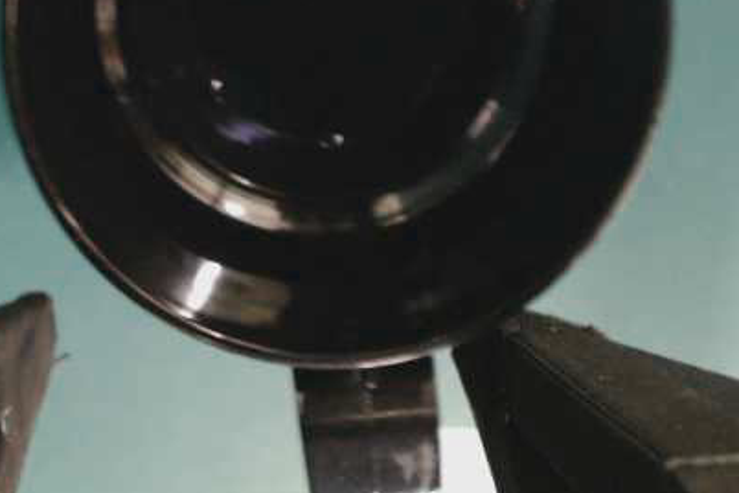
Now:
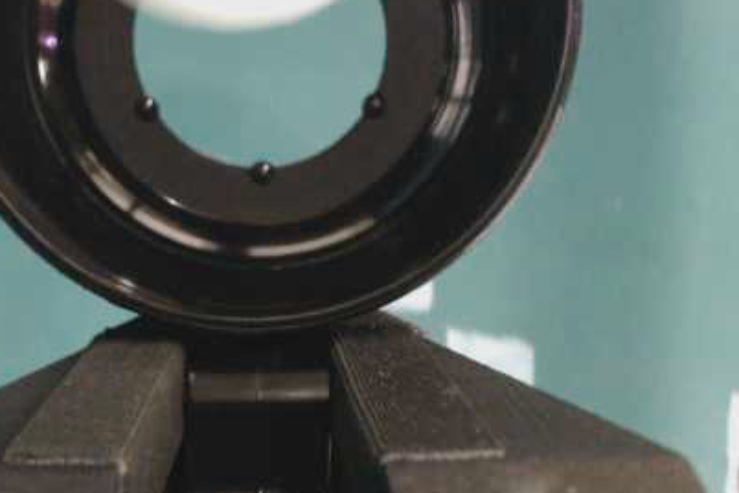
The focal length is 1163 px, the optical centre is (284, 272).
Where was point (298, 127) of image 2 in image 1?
out of view
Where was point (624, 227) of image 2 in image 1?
out of view
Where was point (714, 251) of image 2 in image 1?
out of view
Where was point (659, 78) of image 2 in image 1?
out of view
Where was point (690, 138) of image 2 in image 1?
out of view
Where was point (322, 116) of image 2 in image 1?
out of view
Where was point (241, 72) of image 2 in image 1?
out of view
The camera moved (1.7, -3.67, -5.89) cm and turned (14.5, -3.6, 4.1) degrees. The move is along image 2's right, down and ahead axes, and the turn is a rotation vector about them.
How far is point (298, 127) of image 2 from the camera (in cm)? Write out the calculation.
In image 1: out of view, so can't triangulate
Depth by eye ≈ 24.8 cm
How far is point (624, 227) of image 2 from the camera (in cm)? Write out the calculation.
In image 1: out of view, so can't triangulate
Depth by eye ≈ 24.4 cm
